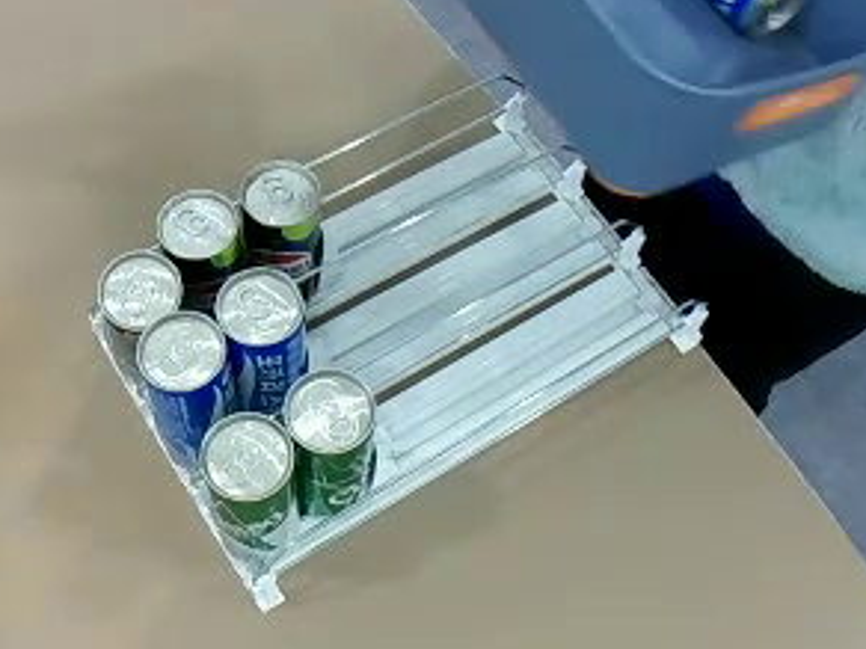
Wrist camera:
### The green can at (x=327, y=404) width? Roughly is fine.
~4cm

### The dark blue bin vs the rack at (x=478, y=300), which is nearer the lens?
The dark blue bin

